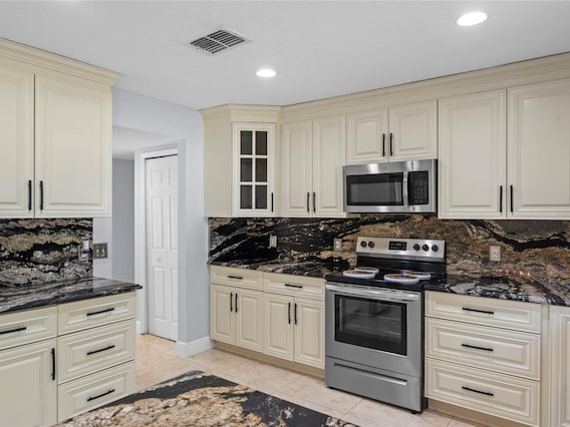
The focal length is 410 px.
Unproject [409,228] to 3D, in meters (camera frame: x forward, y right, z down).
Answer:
(3.60, 1.08, 0.13)

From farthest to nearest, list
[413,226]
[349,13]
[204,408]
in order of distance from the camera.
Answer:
1. [413,226]
2. [349,13]
3. [204,408]

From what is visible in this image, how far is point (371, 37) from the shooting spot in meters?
2.42

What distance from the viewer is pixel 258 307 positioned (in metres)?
3.77

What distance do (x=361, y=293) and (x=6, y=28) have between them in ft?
9.21

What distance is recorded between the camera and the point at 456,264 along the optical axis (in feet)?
11.0

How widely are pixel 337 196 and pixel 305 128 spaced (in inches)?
28.8

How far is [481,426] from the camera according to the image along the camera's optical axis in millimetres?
2745

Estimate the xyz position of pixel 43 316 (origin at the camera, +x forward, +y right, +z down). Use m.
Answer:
(2.32, -1.39, 0.59)

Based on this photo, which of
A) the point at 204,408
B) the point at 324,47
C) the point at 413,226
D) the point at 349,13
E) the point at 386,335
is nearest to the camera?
the point at 204,408

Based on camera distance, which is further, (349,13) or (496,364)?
(496,364)

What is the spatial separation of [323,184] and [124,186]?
3488 millimetres

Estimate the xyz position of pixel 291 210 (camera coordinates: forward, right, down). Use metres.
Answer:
(3.97, 0.06, -0.02)

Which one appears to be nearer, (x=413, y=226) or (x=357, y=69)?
(x=357, y=69)

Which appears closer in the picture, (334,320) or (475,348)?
(475,348)

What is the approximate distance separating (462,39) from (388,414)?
8.13 feet

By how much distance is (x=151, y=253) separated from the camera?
4742 mm

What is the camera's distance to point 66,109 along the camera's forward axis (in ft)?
8.91

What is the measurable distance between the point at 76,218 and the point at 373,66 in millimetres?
2392

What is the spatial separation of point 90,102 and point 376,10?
1.99m

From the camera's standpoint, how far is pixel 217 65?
2847mm

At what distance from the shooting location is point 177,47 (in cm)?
252

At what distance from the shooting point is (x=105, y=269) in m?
3.31
